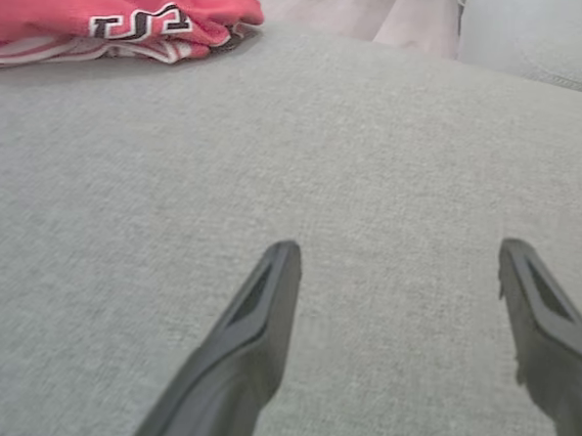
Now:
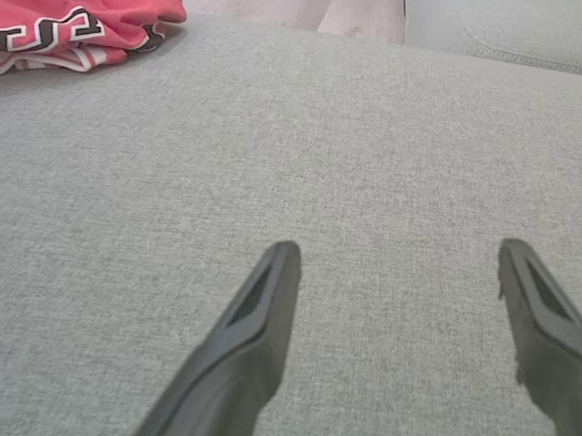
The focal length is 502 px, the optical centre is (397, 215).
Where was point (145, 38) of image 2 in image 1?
[227, 37]
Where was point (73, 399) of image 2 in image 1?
[151, 360]
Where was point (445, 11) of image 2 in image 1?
[503, 33]
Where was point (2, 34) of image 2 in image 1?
[101, 22]
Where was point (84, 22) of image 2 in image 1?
[175, 17]
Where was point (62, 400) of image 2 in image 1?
[142, 360]
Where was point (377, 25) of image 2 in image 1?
[431, 41]
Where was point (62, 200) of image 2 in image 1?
[148, 178]
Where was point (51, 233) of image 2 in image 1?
[138, 208]
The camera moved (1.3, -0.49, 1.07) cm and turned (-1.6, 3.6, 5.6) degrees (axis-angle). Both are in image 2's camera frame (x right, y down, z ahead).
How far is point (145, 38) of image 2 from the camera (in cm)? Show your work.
Match in image 1: (227, 37)
Lens distortion: small
With the camera's turn undone = (227, 37) rotated by (1.6, -3.6, -5.6) degrees = (171, 36)
Shift in x = 171 - 145 = 26 px
Pixels from centre = 171 - 397 = -226 px
Depth = (focal length * move right - pixels from centre * move ahead) / shift = (502 * 1.3 - (-226) * 1.07) / 26 = (652.6 - (-241.82)) / 26 = 894.42 / 26 = 34.4 cm
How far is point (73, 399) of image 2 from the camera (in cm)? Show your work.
Match in image 1: (151, 360)
Lens distortion: too large to triangulate
Depth: about 15.8 cm
